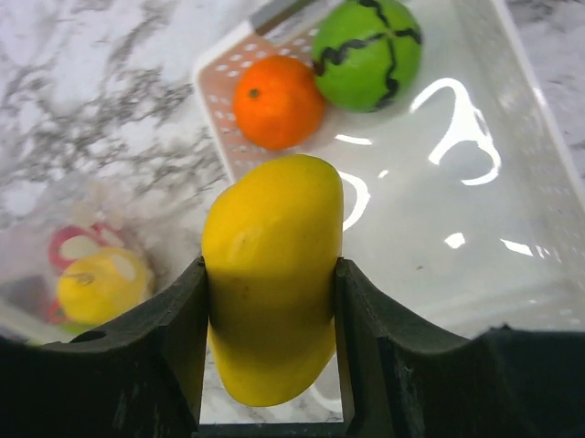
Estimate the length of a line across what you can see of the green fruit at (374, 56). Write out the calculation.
Physical size ≈ 7.3 cm
Opposite edges: (313, 56), (420, 56)
Size in pixels = 420 - 313 = 107 px
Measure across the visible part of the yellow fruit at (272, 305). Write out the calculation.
Physical size ≈ 9.6 cm
Opposite edges: (272, 161), (272, 404)
Size in pixels = 404 - 161 = 243 px
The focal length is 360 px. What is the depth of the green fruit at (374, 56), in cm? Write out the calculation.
Distance = focal length × physical size / size in pixels = 360 × 7.3 / 107 = 24.6 cm
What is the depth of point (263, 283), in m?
0.119
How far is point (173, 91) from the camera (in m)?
0.395
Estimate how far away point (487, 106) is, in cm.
27.6
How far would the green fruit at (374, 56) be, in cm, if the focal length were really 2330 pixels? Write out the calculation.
Distance = focal length × physical size / size in pixels = 2330 × 7.3 / 107 = 159.0 cm
